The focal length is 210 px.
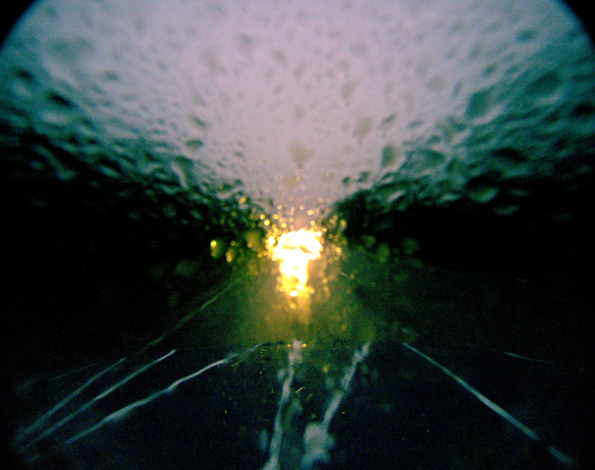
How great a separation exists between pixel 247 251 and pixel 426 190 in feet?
73.2

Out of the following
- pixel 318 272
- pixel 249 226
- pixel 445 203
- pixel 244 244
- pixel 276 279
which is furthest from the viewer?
pixel 249 226

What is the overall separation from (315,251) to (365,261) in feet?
30.6

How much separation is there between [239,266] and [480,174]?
17.9 m

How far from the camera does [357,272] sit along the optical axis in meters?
9.13

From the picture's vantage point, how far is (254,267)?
1181 cm

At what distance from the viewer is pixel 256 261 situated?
1383 centimetres

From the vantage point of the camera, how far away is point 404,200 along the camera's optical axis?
29083 mm

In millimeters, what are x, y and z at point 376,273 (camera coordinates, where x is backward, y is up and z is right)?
(-8785, -1531, 3271)

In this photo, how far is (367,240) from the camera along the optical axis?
3017 cm

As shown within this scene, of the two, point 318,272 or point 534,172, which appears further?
point 534,172

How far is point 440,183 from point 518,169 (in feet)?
38.5

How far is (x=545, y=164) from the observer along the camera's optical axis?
1030 centimetres

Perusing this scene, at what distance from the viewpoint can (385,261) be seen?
12.2 meters

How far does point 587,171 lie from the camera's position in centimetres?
769

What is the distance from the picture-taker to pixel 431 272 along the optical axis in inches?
345

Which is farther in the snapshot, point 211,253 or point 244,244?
point 244,244

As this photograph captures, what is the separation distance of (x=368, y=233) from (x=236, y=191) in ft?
124

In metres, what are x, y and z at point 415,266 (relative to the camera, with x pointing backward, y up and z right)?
(-10.35, -1.45, 5.77)

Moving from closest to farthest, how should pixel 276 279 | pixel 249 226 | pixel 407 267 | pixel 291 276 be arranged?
pixel 276 279 < pixel 291 276 < pixel 407 267 < pixel 249 226

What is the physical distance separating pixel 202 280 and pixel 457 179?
1873 centimetres

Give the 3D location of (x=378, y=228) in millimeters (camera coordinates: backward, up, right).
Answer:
(-29183, 1177, 11142)
